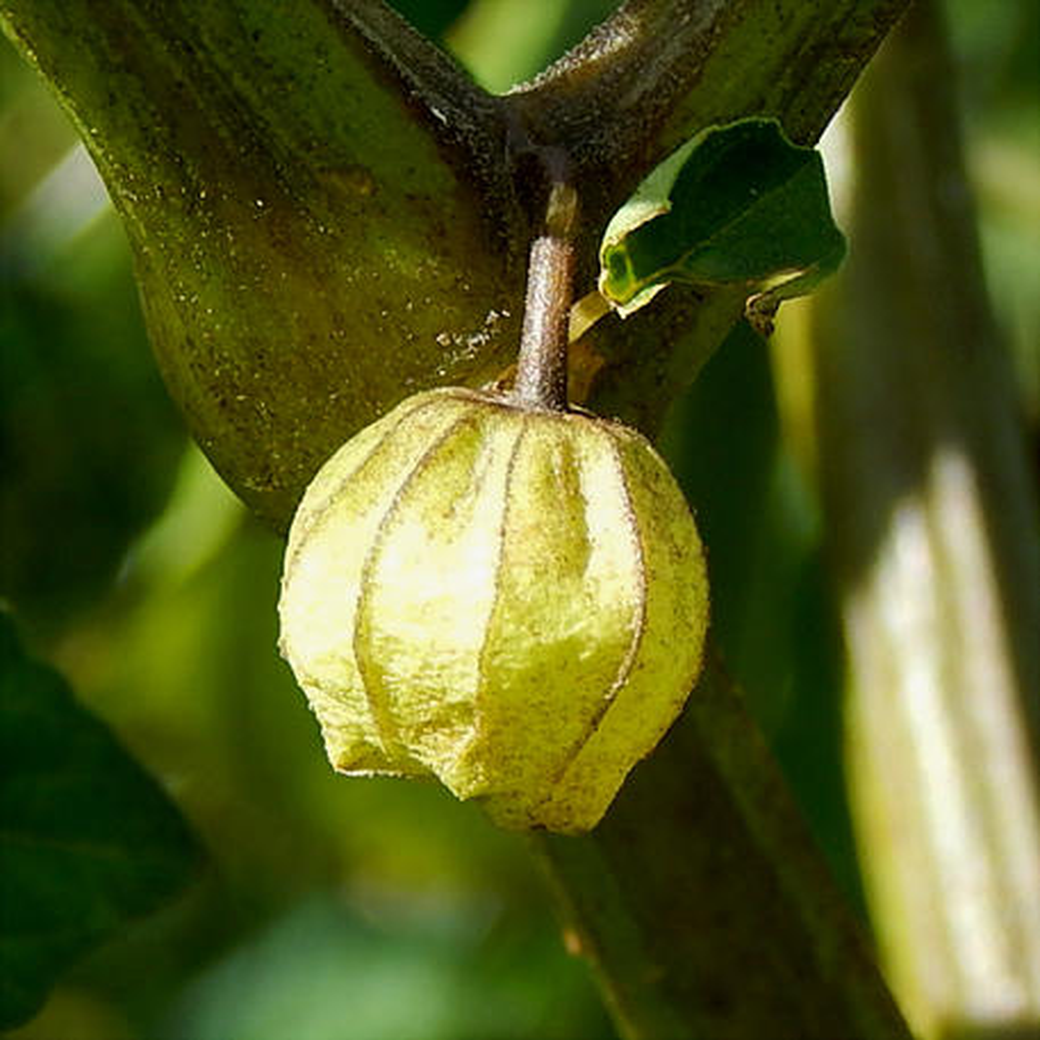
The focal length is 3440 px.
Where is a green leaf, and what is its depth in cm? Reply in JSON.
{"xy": [724, 221], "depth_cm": 19.0}
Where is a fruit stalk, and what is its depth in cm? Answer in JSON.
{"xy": [549, 299], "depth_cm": 19.3}
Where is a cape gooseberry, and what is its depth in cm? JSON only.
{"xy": [494, 604], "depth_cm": 18.6}
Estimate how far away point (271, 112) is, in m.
0.20
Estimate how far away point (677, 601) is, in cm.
19.1
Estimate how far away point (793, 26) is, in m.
0.20
